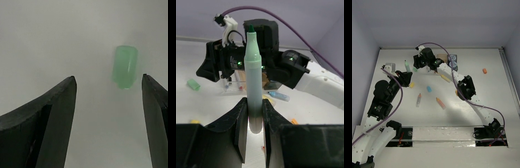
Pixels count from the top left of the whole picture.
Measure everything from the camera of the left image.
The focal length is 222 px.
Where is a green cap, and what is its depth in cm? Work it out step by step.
Location: (125, 66)
Edges: (122, 88), (126, 45)
Size in the image = √((126 − 122)² + (88 − 45)²) = 43 px
Physical size ≈ 4.8 cm
Distance = focal length × physical size ÷ size in the image = 222 × 4.8 ÷ 43 = 24.8 cm
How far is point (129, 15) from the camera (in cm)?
25.3
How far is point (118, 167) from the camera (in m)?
0.223
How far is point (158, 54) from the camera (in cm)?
23.5
